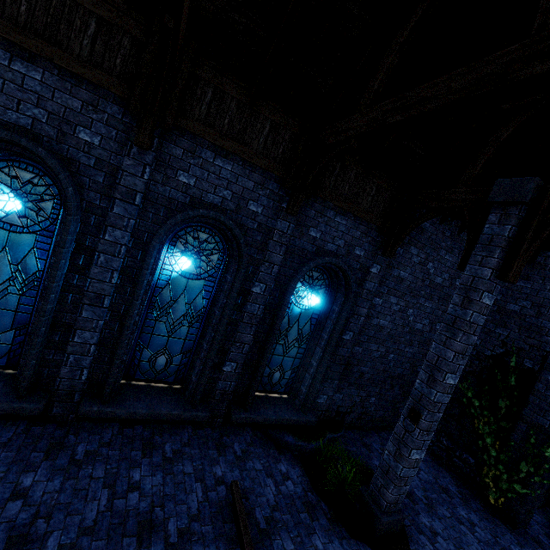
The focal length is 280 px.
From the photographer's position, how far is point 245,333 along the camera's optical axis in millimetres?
6242

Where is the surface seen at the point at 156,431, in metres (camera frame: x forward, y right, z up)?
(5.82, -2.50, -3.32)

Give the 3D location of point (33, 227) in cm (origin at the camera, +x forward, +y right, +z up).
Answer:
(470, -412, 82)

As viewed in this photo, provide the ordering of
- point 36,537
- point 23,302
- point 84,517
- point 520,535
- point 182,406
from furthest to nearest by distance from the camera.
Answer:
point 520,535 > point 182,406 > point 23,302 > point 84,517 > point 36,537

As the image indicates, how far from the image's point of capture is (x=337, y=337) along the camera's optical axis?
707 centimetres

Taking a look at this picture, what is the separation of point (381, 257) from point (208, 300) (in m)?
4.59

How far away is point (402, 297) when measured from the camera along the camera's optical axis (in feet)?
26.4

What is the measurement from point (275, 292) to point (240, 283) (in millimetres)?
1030

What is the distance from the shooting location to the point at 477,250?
504 centimetres

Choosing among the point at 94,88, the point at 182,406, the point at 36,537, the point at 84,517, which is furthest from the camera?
the point at 182,406

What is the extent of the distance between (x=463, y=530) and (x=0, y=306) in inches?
415

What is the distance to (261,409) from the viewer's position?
22.4ft

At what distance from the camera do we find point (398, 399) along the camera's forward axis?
9.12 m

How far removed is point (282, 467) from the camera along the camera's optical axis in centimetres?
611

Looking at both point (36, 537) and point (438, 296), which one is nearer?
point (36, 537)

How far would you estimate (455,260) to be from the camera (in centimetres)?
856

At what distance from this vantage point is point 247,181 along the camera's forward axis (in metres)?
5.53

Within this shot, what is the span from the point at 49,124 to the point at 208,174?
2.43 m

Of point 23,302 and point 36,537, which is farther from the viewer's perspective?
point 23,302

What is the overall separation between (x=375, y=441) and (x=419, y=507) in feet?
6.81

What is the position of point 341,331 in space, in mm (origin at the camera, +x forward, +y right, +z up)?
(7445, 1803, -1524)

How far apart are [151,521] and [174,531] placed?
38cm

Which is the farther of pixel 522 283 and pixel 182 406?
pixel 522 283
